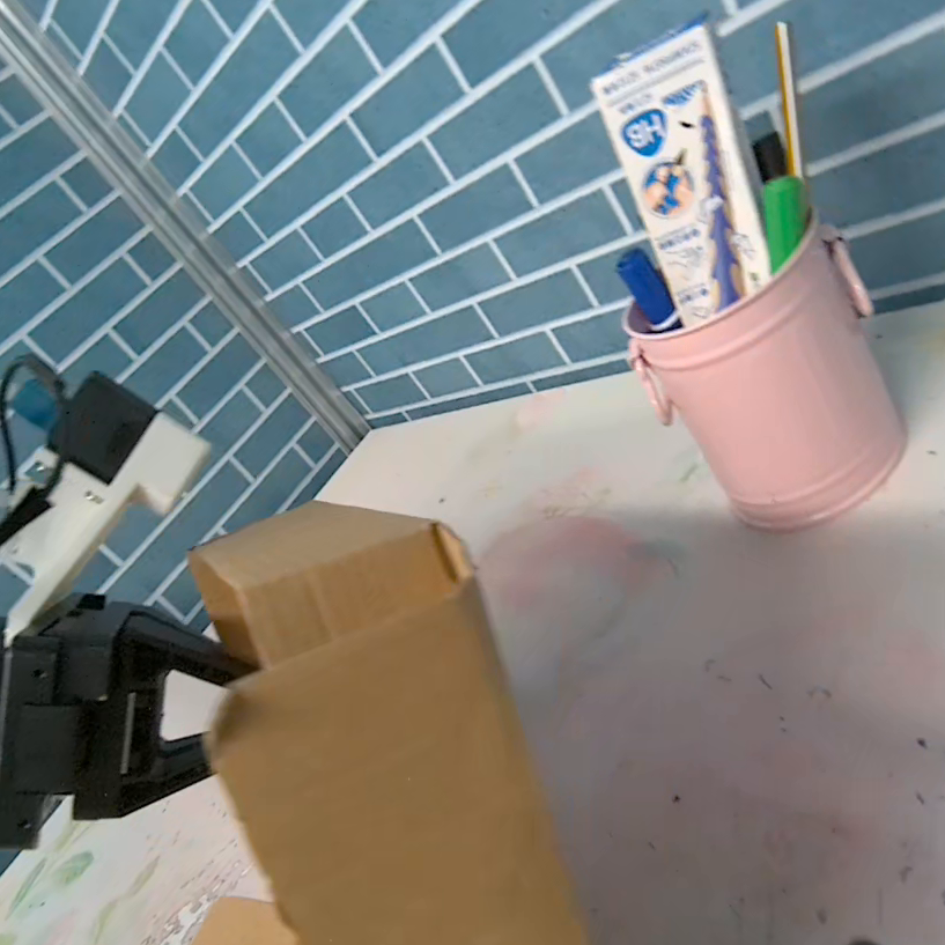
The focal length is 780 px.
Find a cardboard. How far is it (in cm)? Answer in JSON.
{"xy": [366, 743], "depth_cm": 13.2}
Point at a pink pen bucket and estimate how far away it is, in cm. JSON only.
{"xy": [774, 385], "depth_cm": 34.3}
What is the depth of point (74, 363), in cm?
78.4
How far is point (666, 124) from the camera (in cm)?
32.0
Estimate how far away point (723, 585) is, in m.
0.394
